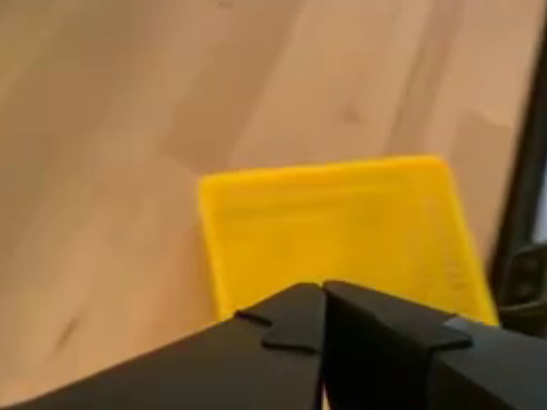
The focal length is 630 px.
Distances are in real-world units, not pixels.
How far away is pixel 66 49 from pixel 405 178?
234 millimetres

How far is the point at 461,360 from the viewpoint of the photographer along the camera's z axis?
62mm

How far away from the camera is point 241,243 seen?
0.389m

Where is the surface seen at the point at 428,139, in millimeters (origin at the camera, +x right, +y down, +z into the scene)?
(115, -49, 467)

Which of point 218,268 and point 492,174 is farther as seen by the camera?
point 492,174

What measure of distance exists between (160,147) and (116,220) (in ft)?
0.189

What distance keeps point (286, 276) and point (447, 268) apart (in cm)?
9.9

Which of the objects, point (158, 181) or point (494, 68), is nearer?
point (158, 181)

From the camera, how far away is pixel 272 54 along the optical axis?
45.2cm

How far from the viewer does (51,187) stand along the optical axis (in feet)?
1.220

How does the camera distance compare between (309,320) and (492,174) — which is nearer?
(309,320)

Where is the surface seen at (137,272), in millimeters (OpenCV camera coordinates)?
(-81, 40, 370)

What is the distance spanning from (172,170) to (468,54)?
0.267m

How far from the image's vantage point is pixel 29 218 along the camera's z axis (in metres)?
0.362

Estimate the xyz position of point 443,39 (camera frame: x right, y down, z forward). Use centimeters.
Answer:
(13.7, -13.3, 50.7)

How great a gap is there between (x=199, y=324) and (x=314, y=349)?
12.34 inches

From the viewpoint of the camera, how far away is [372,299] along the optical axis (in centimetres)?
9.1

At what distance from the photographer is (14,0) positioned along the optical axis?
24.4cm

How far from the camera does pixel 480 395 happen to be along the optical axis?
56 millimetres

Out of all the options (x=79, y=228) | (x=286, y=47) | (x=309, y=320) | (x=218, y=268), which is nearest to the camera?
(x=309, y=320)

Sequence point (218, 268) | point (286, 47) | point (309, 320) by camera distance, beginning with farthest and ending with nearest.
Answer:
1. point (286, 47)
2. point (218, 268)
3. point (309, 320)

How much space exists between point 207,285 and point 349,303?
29.6 centimetres

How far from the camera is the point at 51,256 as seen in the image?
0.358 metres
